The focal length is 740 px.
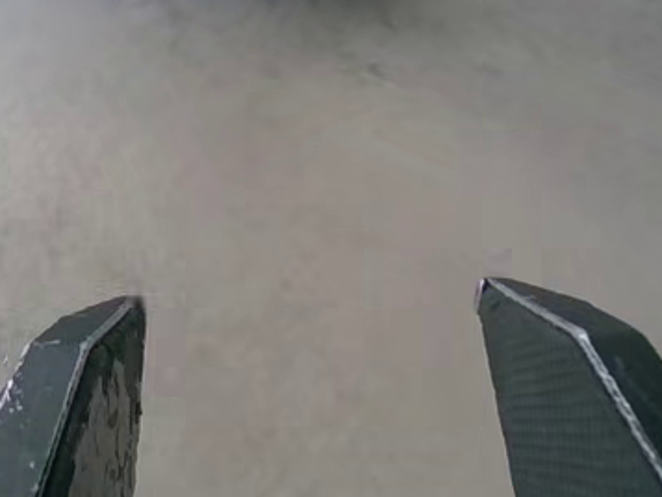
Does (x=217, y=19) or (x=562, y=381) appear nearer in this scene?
(x=562, y=381)

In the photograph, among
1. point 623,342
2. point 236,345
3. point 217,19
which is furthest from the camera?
point 217,19

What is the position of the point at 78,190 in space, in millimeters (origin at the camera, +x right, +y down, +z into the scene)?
(-66, -15, 187)

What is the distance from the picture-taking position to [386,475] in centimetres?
15.7

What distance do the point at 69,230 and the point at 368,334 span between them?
78 mm

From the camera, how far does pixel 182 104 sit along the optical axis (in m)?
0.217

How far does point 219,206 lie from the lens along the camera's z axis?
0.194 metres

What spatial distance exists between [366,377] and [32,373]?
0.354 ft

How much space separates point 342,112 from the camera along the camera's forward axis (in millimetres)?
228

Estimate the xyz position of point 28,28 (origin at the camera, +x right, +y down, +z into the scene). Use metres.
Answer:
(-0.095, -0.070, 0.224)

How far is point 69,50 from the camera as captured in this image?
22.1 cm

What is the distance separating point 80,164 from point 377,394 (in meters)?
0.099

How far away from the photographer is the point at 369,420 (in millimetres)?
164

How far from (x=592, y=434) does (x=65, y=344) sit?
0.055 m

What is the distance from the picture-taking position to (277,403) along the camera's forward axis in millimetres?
162

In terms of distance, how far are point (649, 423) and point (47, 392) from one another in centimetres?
5.6

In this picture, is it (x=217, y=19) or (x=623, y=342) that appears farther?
(x=217, y=19)

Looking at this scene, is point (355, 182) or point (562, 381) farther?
point (355, 182)

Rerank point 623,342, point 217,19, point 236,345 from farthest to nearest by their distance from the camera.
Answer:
1. point 217,19
2. point 236,345
3. point 623,342

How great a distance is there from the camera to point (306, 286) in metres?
0.184

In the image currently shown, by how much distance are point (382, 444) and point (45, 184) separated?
108 mm

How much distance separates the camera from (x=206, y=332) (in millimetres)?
169

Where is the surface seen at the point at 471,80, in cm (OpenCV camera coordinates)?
(4.6, -5.5, 25.2)
